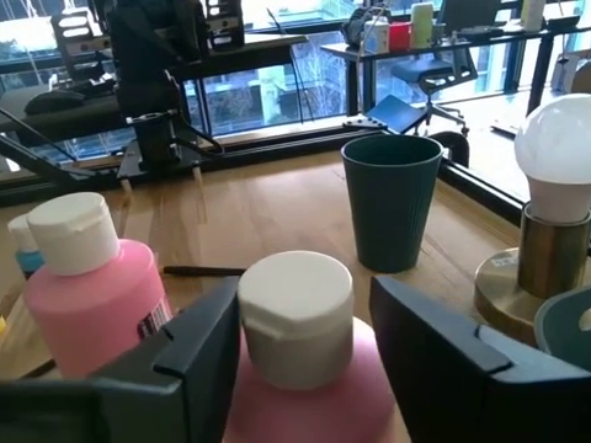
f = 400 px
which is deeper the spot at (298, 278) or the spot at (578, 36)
The spot at (578, 36).
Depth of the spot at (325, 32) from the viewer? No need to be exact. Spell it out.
Three hundred forty-two centimetres.
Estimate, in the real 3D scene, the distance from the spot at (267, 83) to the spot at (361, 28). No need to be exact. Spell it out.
One hundred thirty-nine centimetres.
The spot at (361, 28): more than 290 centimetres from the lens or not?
No.
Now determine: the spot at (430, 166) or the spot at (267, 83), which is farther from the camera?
The spot at (267, 83).
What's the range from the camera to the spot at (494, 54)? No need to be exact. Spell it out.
Three hundred seventy-six centimetres.
